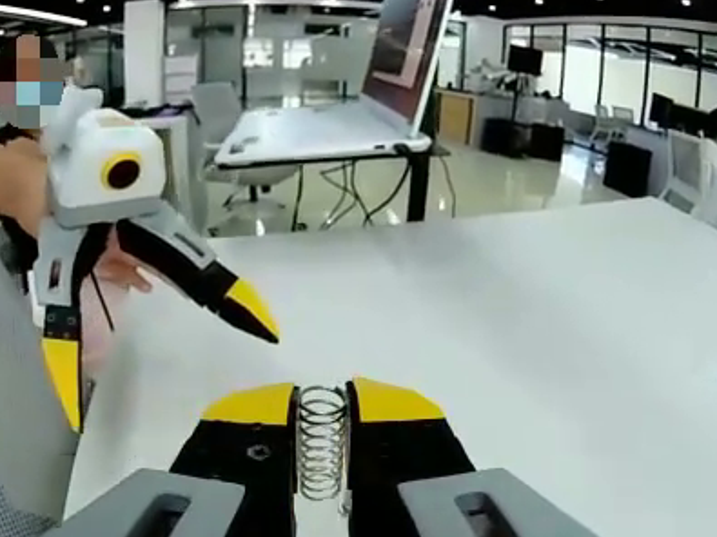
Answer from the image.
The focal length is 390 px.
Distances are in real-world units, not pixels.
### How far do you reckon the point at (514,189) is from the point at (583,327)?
331.3cm

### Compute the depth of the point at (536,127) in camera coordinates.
433.6cm

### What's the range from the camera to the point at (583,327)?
37.9cm

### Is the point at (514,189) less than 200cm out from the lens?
no

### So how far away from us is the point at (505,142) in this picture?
442.7cm

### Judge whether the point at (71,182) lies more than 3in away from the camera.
yes

